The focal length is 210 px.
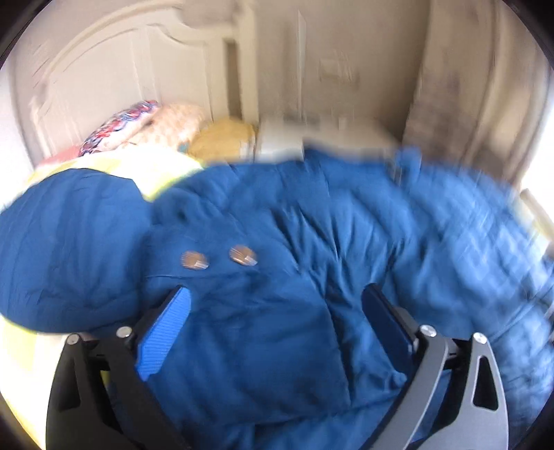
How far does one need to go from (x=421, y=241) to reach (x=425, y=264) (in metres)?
0.03

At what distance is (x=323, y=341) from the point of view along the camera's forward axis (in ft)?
0.35

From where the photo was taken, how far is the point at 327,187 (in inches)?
7.80

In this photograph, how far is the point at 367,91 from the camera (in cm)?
77.1

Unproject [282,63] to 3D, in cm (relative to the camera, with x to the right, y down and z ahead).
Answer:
(2.3, -67.6, 68.4)

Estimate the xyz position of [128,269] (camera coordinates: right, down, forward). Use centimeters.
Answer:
(-9.9, 2.7, 11.6)

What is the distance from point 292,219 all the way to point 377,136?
0.81m

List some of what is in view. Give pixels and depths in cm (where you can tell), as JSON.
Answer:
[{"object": "large blue quilted jacket", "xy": [312, 225], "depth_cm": 16.6}, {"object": "white headboard", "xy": [114, 79]}]

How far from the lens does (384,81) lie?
0.72 meters

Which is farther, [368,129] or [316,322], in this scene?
[368,129]

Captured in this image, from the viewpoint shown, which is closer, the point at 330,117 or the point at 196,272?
the point at 196,272

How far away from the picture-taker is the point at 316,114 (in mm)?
862

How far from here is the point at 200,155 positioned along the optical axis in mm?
644

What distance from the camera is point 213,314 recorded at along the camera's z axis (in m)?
0.12

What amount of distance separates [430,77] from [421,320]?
2.861 ft

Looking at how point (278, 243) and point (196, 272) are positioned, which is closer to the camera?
point (196, 272)

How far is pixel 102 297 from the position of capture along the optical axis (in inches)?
3.80

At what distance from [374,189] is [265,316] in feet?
0.53
